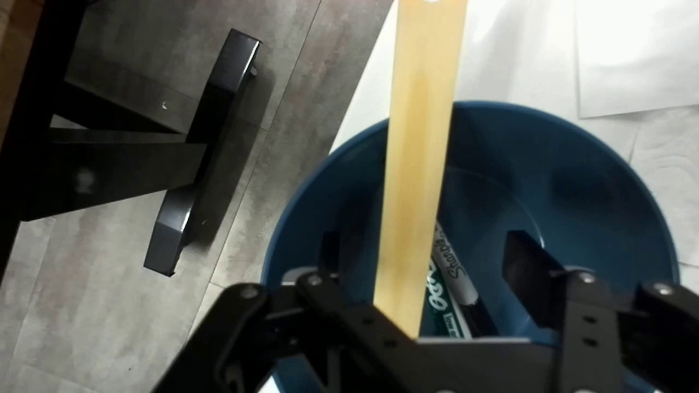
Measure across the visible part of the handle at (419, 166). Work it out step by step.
Actual size ≈ 2.2 cm
Opposite edges: (386, 162), (444, 169)
Apparent size = √((444 − 386)² + (169 − 162)²) = 58 px
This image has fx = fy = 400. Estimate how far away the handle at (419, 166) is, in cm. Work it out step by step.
Depth = focal length × actual size / apparent size = 400 × 2.2 / 58 = 15.2 cm
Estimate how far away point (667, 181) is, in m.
0.215
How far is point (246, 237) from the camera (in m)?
1.093
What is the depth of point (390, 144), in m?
0.148
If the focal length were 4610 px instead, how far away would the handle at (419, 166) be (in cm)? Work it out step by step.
Depth = focal length × actual size / apparent size = 4610 × 2.2 / 58 = 174.9 cm
